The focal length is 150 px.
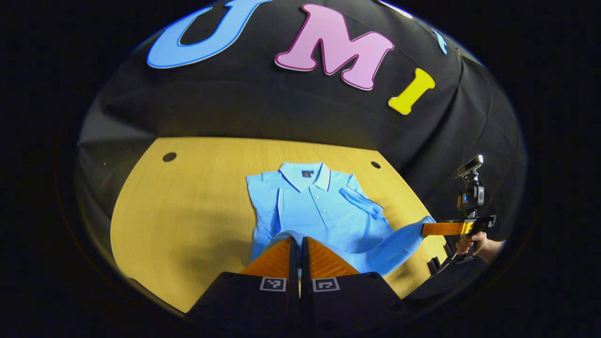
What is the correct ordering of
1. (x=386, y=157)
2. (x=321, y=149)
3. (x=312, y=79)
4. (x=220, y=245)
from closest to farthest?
(x=220, y=245) → (x=312, y=79) → (x=321, y=149) → (x=386, y=157)

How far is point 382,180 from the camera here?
23.01 inches

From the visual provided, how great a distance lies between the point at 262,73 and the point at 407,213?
2.292ft

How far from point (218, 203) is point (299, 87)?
416 millimetres

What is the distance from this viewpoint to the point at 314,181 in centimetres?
46.9

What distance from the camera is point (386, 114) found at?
549mm

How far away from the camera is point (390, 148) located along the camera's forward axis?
2.556 ft

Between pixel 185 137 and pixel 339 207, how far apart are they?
637mm

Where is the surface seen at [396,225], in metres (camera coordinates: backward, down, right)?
(-0.394, 0.193, 0.298)

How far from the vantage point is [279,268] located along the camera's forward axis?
0.081 meters

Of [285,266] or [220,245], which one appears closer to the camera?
[285,266]

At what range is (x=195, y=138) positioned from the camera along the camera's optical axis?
0.472 meters

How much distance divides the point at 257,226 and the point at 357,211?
0.277 meters

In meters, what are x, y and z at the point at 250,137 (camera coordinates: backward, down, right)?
(-0.568, -0.156, -0.212)

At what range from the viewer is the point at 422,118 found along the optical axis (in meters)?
0.595

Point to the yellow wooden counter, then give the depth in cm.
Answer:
(188,211), 26.7 cm

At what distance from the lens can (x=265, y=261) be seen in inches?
3.51

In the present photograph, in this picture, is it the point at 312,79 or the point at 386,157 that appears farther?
the point at 386,157
